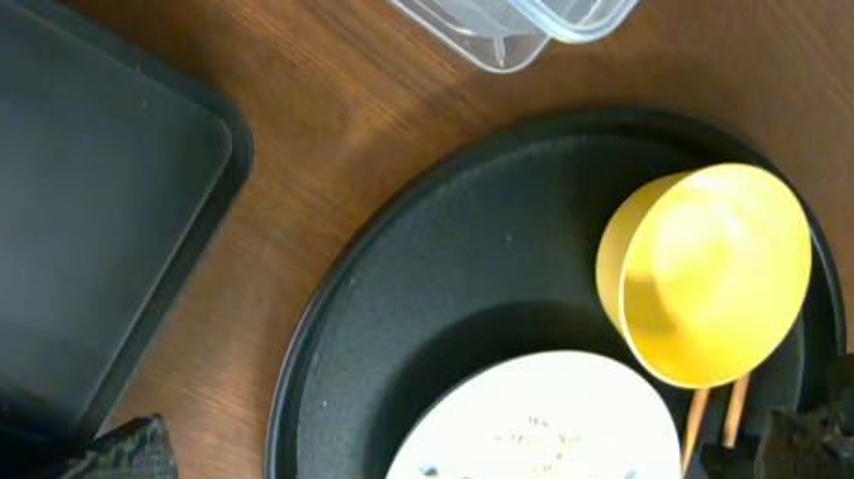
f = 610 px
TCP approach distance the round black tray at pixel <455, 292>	8.0 inches
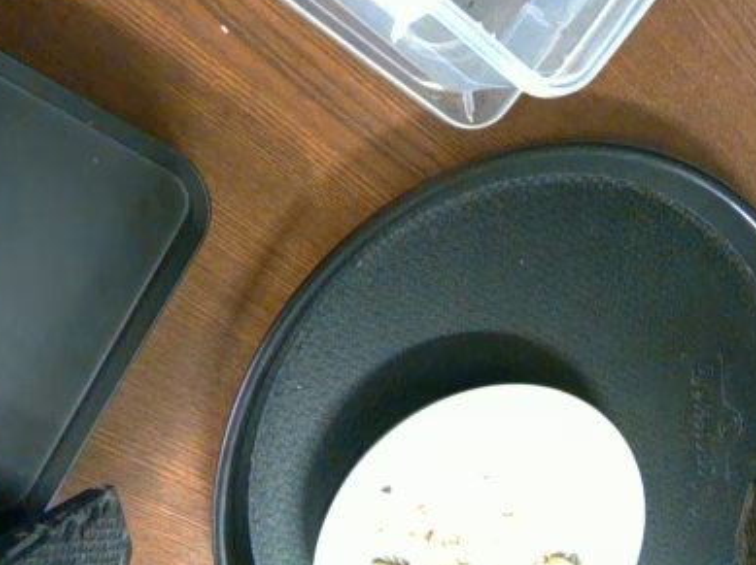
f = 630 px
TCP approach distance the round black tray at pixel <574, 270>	9.4 inches
